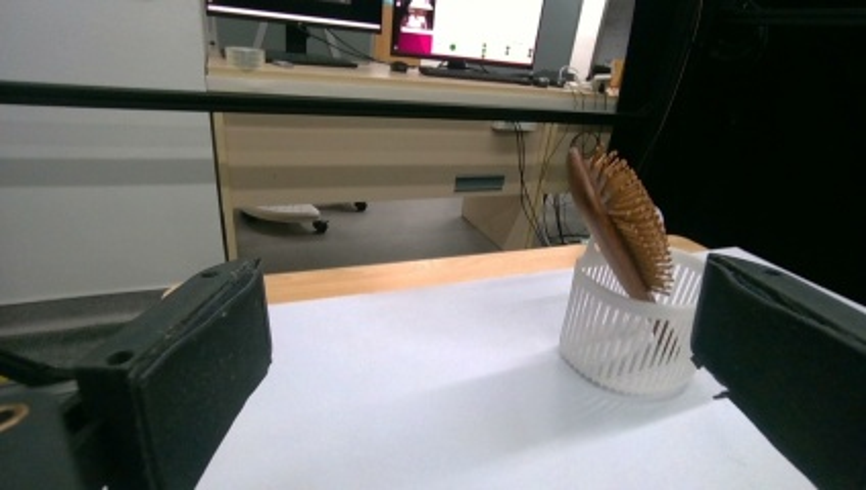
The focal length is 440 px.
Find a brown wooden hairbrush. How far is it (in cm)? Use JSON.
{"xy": [615, 205], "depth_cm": 28.5}
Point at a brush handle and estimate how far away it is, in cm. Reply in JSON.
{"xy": [605, 235], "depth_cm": 28.5}
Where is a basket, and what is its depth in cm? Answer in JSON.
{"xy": [626, 335], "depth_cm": 34.1}
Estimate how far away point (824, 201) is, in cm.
120.6
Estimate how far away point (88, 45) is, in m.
1.072
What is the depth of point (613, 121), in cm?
140.1
